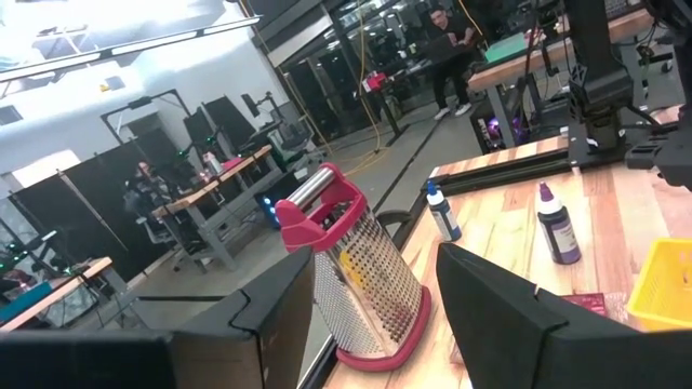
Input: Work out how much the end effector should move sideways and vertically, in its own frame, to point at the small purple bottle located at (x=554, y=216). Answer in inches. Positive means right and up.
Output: [10, -5]
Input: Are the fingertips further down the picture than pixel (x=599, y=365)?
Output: no
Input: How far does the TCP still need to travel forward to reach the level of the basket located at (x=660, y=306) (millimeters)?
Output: 187
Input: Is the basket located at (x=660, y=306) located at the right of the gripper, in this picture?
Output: yes
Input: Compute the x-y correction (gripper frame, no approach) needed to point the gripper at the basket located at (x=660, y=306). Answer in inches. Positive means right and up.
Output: [12, -6]
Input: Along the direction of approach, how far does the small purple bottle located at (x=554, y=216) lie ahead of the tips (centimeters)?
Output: 32
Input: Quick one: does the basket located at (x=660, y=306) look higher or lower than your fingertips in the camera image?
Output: lower
